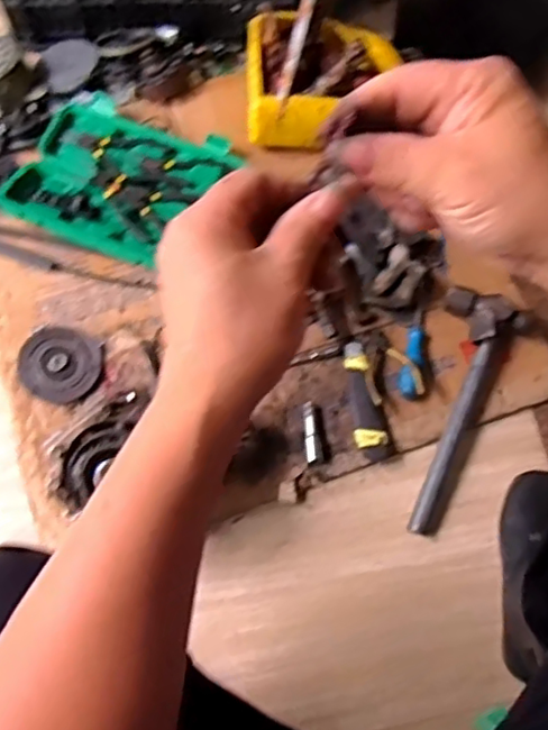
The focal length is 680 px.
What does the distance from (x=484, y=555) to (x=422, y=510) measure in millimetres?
89

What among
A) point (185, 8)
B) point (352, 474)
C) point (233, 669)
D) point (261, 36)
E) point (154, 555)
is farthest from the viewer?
point (185, 8)

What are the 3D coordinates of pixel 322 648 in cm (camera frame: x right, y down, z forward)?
(5.7, 33.0, 77.5)

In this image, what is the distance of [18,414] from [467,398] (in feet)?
1.881

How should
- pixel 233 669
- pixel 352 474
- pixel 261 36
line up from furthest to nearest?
pixel 261 36, pixel 352 474, pixel 233 669

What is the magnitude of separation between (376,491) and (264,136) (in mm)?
511

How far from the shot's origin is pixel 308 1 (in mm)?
804

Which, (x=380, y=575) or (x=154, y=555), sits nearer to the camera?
(x=154, y=555)

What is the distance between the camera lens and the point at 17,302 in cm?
94.1

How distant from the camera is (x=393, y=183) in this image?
316mm

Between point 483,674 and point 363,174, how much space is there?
2.143 feet

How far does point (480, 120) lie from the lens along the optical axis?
1.002ft

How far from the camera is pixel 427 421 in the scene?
34.53 inches

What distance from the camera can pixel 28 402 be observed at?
88.8 centimetres

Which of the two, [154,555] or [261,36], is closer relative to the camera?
[154,555]

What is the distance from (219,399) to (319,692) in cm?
59.2

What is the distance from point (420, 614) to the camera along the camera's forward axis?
0.788 meters

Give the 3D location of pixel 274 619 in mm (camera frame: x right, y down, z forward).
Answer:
(1, 299, 786)

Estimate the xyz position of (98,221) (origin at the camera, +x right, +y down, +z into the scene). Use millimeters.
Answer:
(-241, -195, 962)

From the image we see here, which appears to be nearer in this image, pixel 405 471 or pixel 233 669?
pixel 233 669

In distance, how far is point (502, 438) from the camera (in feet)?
2.890

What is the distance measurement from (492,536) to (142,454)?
62.1cm

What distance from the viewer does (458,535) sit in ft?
2.670
